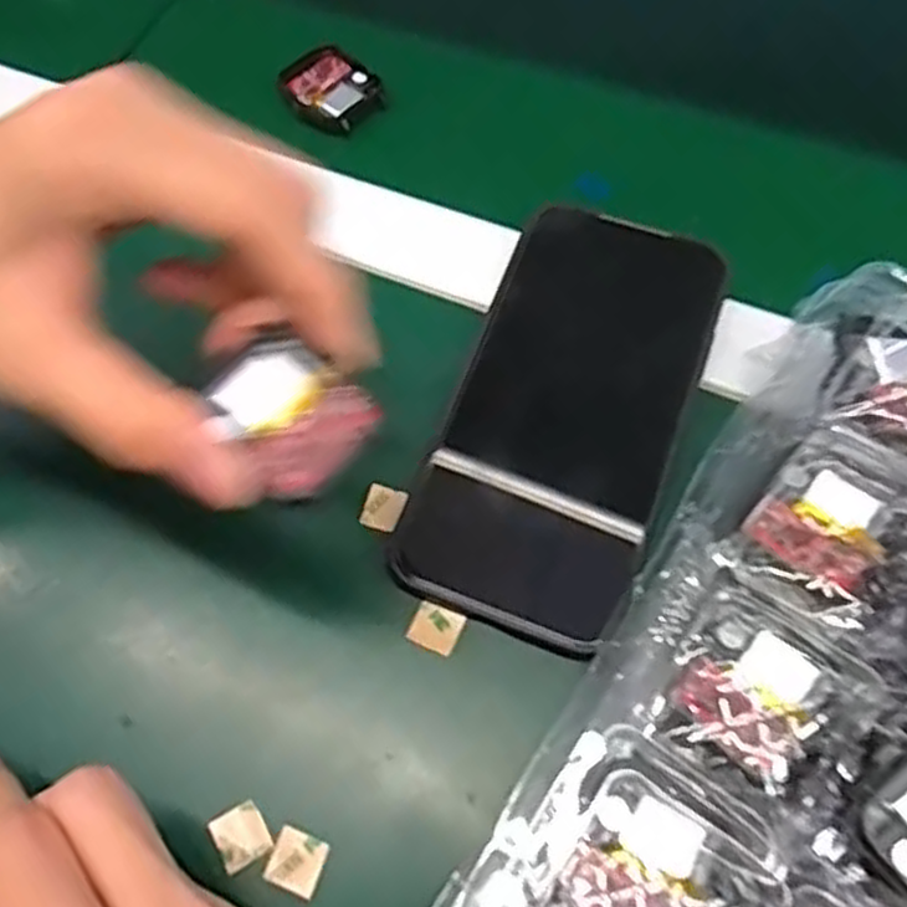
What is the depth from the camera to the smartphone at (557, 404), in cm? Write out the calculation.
Edge pixels: (660, 230), (489, 624)
Actual size across the line of sight ≈ 15.1 cm
Size in pixels = √((660 − 489)² + (624 − 230)²) = 430 px
Focal length ≈ 890 px
Depth = focal length × actual size / size in pixels = 890 × 15.1 / 430 = 31.3 cm
